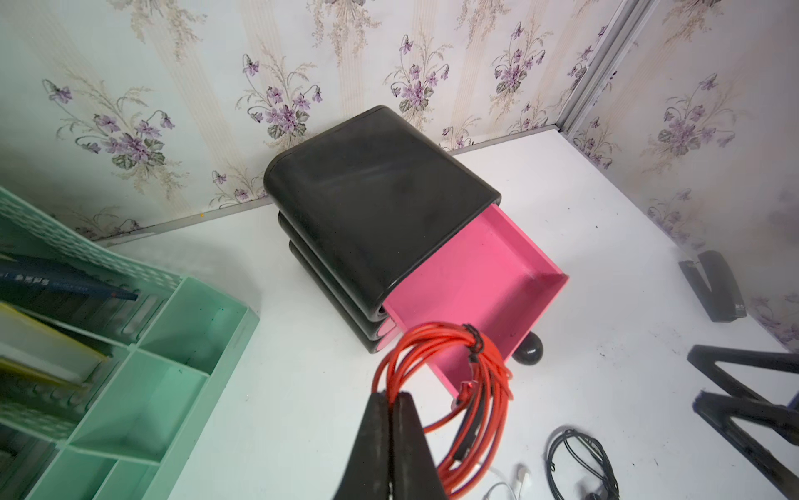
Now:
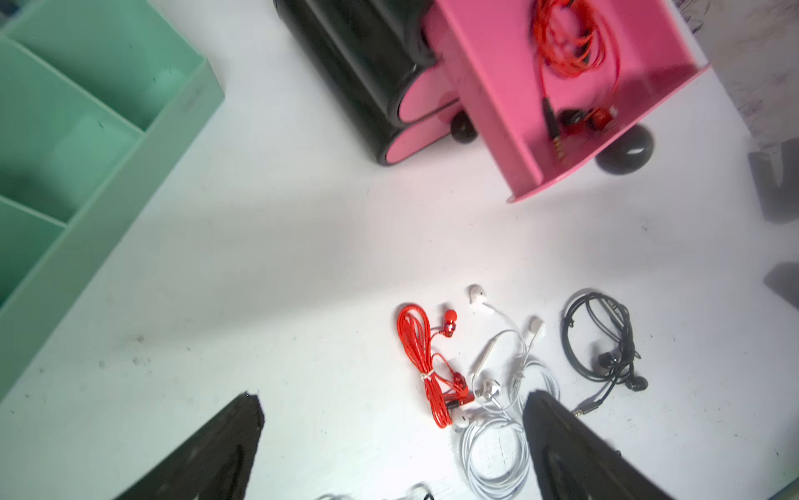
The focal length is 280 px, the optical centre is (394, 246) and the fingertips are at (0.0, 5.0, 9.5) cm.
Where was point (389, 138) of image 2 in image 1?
[373, 342]
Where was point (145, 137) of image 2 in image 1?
[210, 378]
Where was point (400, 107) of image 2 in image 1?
[375, 333]
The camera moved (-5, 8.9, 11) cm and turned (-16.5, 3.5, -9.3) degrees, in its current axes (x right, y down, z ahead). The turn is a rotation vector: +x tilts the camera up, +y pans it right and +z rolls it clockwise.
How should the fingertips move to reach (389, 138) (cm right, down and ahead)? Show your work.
Same point in image 1: (373, 342)
Lens distortion: small, but non-square pixels can throw off triangulation
Estimated depth ~ 24.4 cm
Right of the camera ~ -0.5 cm
Down from the camera ~ -8.8 cm
Offset = (right, down, depth) - fingertips = (-0.5, -8.8, 24.4) - (0.0, 5.0, 9.5) = (-0.5, -13.8, 14.9) cm
Between the fingers? no
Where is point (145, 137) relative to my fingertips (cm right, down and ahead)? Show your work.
Same point in image 1: (210, 378)
Lens distortion: small, but non-square pixels can throw off triangulation
Estimated depth ~ 21.5 cm
Right of the camera ~ -19.2 cm
Down from the camera ~ -7.9 cm
Offset = (right, down, depth) - fingertips = (-19.2, -7.9, 21.5) - (0.0, 5.0, 9.5) = (-19.2, -12.9, 12.0) cm
Between the fingers? no
